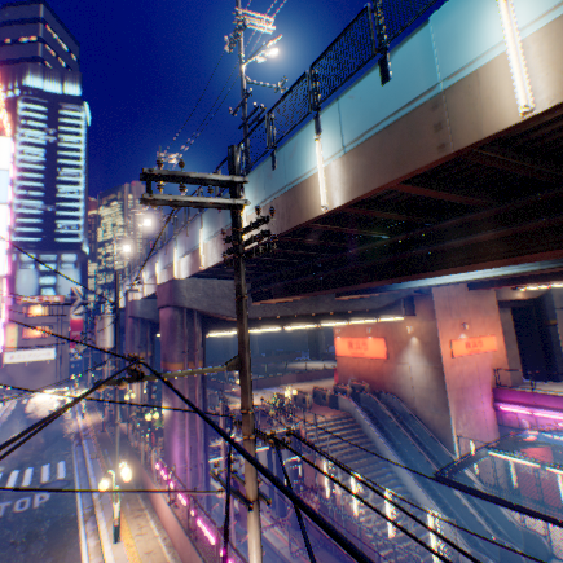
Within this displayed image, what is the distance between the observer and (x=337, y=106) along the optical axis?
936 centimetres

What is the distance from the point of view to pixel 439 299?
1130 inches

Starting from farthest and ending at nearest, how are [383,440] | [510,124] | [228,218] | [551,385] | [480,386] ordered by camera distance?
[551,385]
[480,386]
[383,440]
[228,218]
[510,124]

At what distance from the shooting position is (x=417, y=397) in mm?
30208

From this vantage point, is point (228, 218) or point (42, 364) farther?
point (42, 364)

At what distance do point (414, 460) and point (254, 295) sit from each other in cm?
1502

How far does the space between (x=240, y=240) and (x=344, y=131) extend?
3.99m

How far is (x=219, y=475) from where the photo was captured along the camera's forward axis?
786 cm

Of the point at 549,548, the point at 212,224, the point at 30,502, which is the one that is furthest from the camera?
the point at 549,548

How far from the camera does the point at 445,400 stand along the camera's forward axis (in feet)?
91.9

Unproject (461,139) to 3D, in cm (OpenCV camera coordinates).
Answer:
(292, -233, 651)

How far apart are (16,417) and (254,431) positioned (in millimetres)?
41608

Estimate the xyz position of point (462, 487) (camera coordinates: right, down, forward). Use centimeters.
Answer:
(648, 723, 1582)

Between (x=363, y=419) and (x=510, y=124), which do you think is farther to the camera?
(x=363, y=419)

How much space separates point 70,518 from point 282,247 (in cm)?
1361

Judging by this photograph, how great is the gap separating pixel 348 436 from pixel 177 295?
1479cm

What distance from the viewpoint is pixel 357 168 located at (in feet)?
29.1

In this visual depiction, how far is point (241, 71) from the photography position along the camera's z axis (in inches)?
631

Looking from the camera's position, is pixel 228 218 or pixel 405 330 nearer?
pixel 228 218

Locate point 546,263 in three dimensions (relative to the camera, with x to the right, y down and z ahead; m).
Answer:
(8.99, -0.69, 14.14)

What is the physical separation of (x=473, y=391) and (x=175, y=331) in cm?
2041

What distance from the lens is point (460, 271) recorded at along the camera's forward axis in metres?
12.3

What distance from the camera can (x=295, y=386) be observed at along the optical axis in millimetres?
42629
